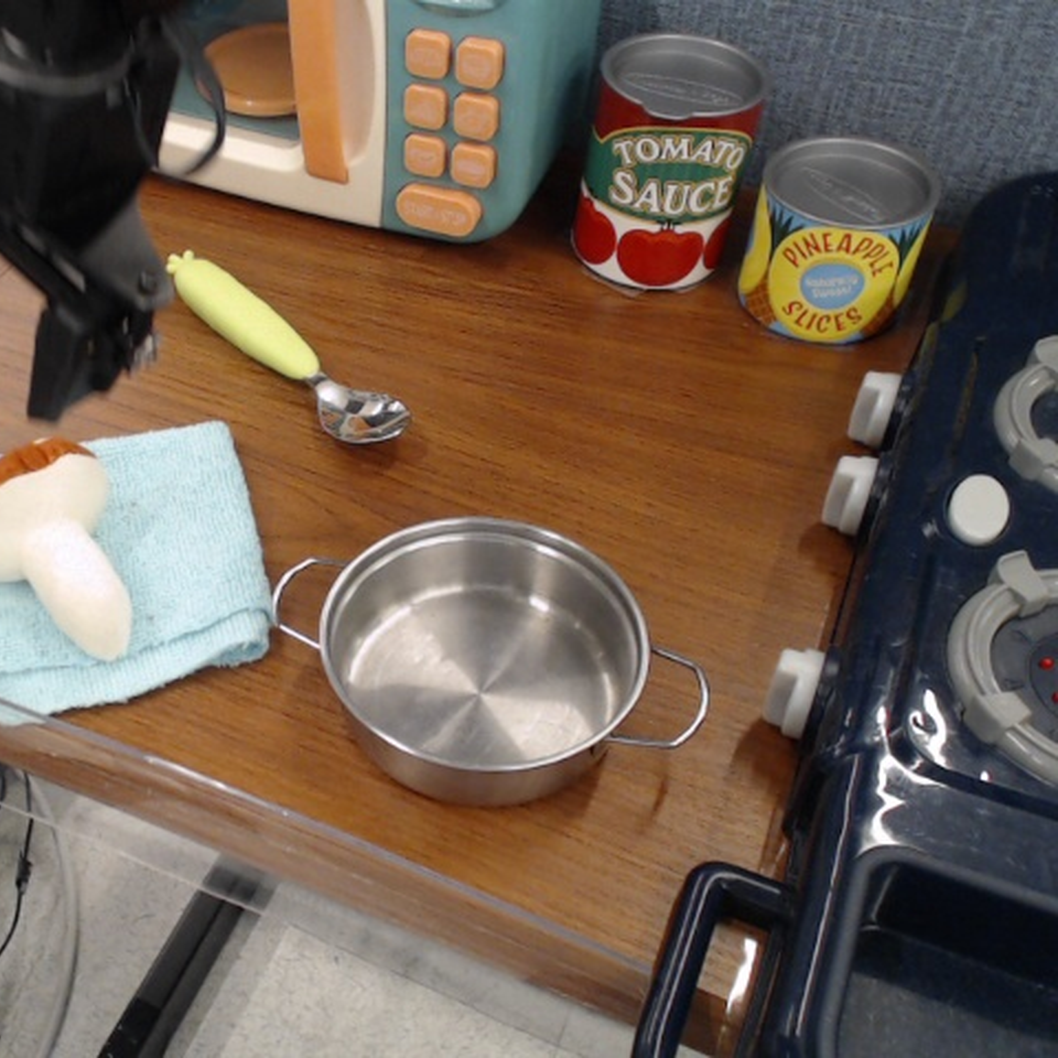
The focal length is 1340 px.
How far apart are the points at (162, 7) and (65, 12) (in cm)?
2.5
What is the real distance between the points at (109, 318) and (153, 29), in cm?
7.4
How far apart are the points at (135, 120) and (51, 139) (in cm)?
2.9
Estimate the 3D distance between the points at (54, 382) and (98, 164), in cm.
6.0
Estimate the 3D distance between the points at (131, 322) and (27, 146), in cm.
5.0
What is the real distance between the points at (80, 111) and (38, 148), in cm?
1.3
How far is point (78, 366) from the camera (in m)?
0.354
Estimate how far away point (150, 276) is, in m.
0.339
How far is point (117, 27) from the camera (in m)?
0.300
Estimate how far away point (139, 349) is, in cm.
34.9
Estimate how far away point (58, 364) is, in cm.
35.6
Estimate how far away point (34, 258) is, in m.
0.355
